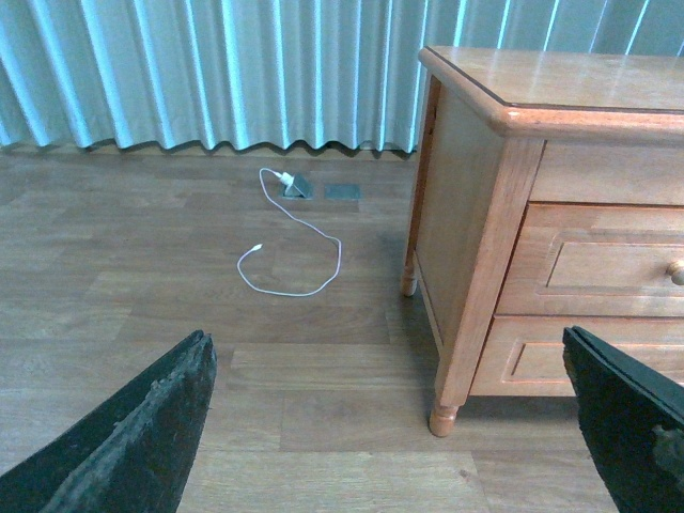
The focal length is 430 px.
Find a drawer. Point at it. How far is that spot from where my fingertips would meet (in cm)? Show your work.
Where the fingertips would meet: pixel (385, 340), depth ≈ 10.2 cm
Drawer: pixel (585, 261), depth ≈ 47.1 cm
Forward = object depth − fingertip depth = 47.1 − 10.2 = 36.9 cm
Right of the fingertips ≈ 26.1 cm
Down from the fingertips ≈ -2.0 cm
Straight-line distance = √(forward² + right² + down²) = √(36.9² + 26.1² + (-2.0)²) = 45.2 cm
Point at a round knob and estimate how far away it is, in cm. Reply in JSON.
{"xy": [675, 269], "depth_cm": 47.6}
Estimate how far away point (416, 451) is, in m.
0.66
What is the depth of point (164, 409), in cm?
7.5
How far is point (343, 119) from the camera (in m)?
1.79
